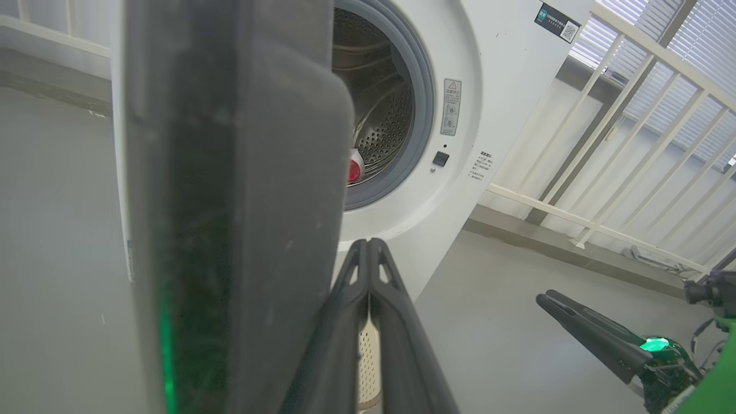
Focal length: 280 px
Q: How far is the white railing at (604, 144) from me, looking through this camera?
A: 126.0 centimeters
Q: How far is the spot at (91, 79) from me, looking through this camera?
A: 107.1 centimeters
Q: How far is the spot at (391, 171) from me, looking through this camera?
A: 48.2 centimeters
